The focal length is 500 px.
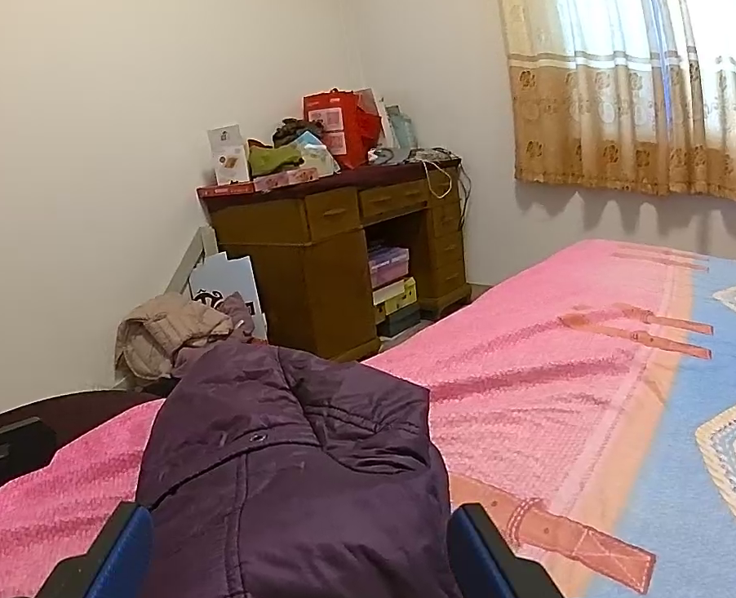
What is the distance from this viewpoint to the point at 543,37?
1947 millimetres

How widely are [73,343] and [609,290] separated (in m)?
1.666

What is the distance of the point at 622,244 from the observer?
132.0 cm

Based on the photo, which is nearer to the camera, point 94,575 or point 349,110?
point 94,575

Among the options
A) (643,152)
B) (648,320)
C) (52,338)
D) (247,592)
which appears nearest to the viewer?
(247,592)

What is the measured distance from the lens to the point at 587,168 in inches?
79.22

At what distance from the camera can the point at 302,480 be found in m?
0.264

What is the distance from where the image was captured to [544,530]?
36.9 centimetres

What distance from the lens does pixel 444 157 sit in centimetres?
232.5

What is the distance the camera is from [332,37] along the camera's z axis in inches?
94.82

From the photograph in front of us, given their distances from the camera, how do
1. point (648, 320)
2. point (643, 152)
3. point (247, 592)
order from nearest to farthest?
point (247, 592) < point (648, 320) < point (643, 152)

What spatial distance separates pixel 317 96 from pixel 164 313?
1248mm

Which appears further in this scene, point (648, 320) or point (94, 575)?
point (648, 320)

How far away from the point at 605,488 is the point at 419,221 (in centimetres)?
194.4

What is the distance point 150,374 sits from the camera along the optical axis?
1.595m

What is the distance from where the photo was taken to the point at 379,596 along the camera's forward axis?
202 mm

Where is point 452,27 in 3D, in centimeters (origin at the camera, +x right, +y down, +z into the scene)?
(45.4, -135.4, 222.7)

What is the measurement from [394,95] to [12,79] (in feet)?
6.045

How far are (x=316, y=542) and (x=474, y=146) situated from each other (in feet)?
7.870

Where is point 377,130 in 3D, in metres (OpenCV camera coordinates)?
(0.063, -0.828, 2.383)

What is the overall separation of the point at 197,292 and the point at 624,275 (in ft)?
5.014

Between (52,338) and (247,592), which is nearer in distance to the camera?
(247,592)

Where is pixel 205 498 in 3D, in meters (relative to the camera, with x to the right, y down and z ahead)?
(-0.092, 0.113, 0.261)
